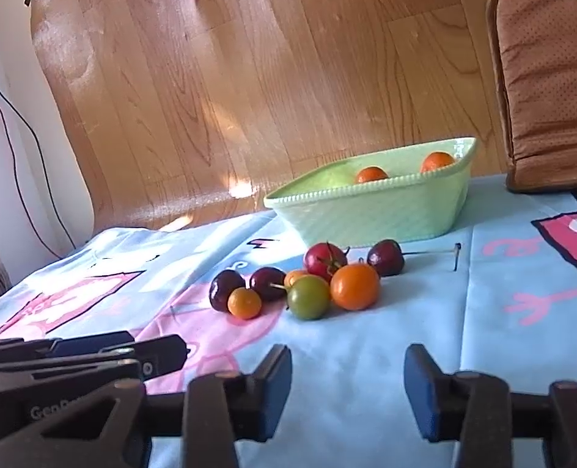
**Check whether the green tomato @ (308, 298) lies at a greater depth than the surface at (37, 130).**
no

**Check whether the surface at (118, 33) lies at a greater depth than the larger orange tomato @ (354, 286).**
yes

**Check whether the surface at (437, 398) lies at a greater depth than the surface at (431, 35).**
no

**Check whether the surface at (214, 256) lies at a greater depth than the surface at (127, 174).**
no

**Where along the depth axis is the surface at (433, 64), counting from the camera, in millimeters? Leave out the unit.**
490

